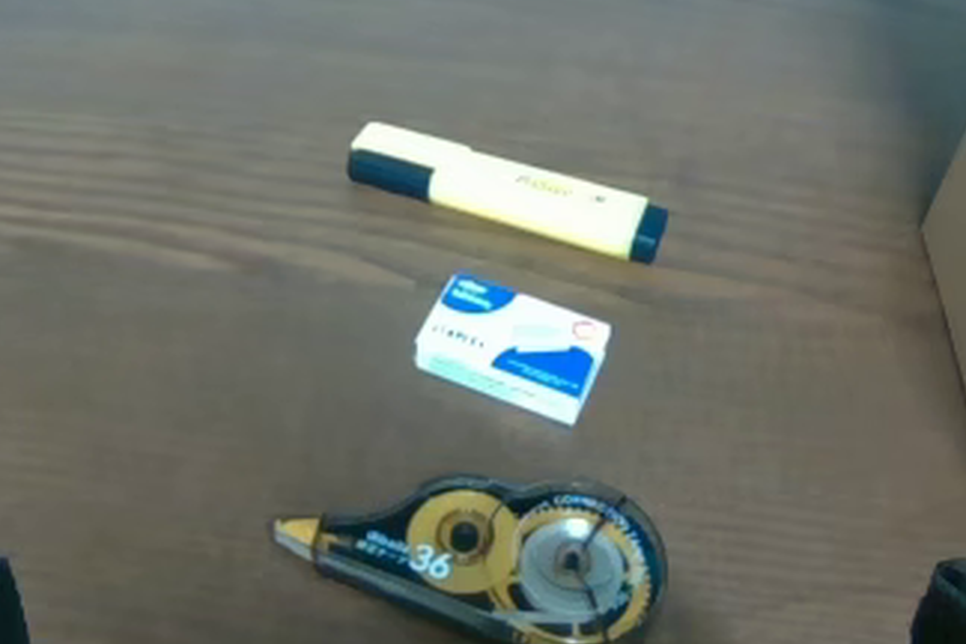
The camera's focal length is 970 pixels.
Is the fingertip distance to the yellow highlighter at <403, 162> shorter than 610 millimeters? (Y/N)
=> Y
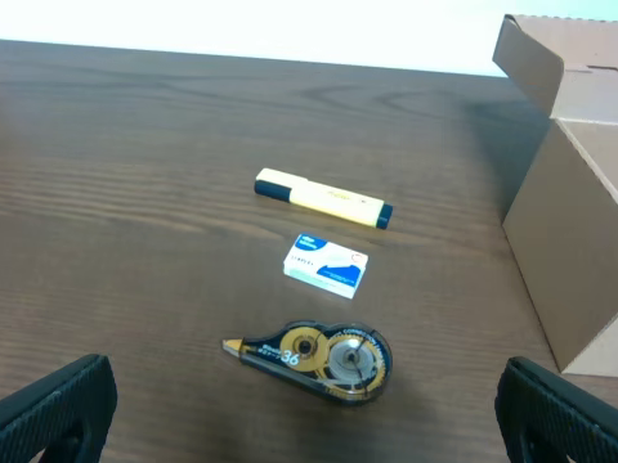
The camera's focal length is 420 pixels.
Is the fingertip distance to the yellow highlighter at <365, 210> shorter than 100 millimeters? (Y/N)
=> N
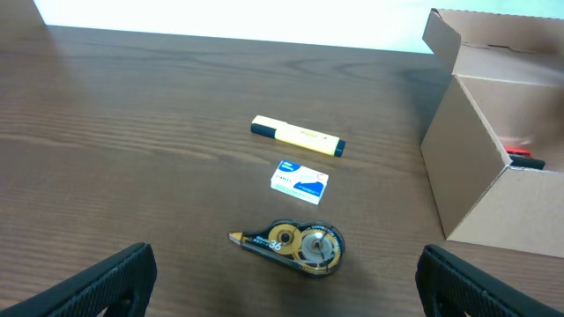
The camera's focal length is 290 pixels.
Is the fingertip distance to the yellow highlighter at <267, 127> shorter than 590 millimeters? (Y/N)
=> Y
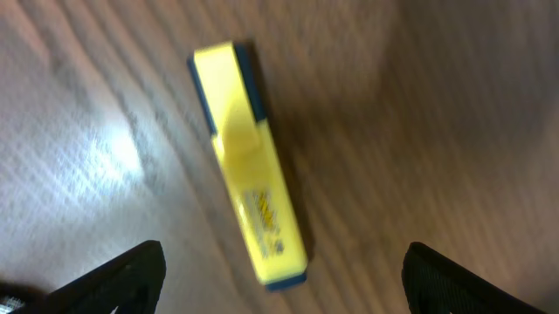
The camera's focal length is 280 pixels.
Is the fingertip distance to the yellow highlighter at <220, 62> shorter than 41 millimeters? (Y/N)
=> N
